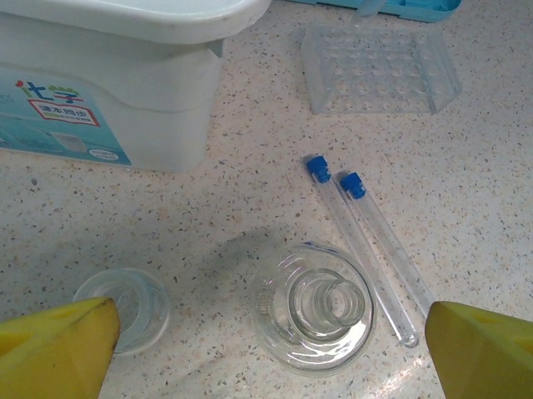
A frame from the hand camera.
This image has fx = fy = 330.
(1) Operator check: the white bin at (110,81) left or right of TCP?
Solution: I'd say left.
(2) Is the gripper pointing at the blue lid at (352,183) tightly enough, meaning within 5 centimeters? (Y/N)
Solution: N
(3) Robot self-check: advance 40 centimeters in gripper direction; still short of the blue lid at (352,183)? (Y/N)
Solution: N
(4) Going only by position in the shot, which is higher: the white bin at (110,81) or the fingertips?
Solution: The white bin at (110,81) is higher in the shot.
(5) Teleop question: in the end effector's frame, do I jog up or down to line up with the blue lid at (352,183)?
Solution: You'd move down.
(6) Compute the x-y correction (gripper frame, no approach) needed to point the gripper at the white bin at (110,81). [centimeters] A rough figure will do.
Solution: It's 7 centimeters left and 6 centimeters up.
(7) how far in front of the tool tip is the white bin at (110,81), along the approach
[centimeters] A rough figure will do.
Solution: 7 centimeters ahead.
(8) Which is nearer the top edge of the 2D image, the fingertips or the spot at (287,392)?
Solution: The fingertips are nearer the top of the 2D image than the spot at (287,392).
